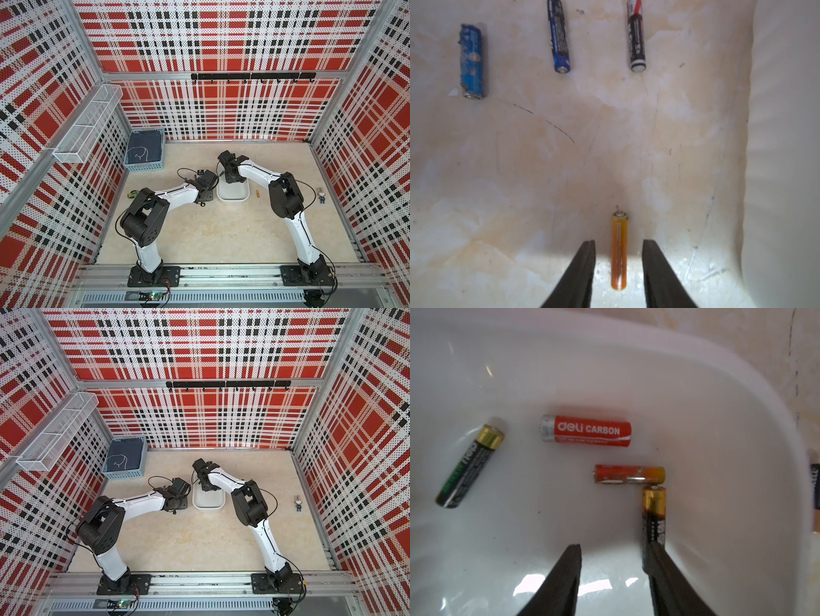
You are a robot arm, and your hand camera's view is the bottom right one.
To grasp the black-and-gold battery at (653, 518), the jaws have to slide right.
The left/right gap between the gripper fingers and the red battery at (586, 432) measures 1.5 cm left.
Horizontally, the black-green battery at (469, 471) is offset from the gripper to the left.
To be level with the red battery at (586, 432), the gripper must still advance 2.6 cm.
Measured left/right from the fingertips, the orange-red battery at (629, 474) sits 1.0 cm right.
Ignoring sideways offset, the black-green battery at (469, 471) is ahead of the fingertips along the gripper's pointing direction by 1.2 cm.
